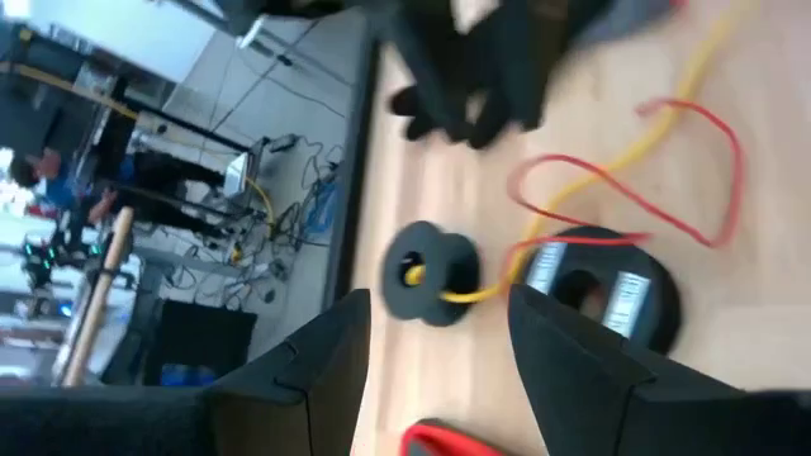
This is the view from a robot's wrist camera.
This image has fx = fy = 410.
The Euclidean distance from the gripper fingertips to the plain black reel is 151 mm.
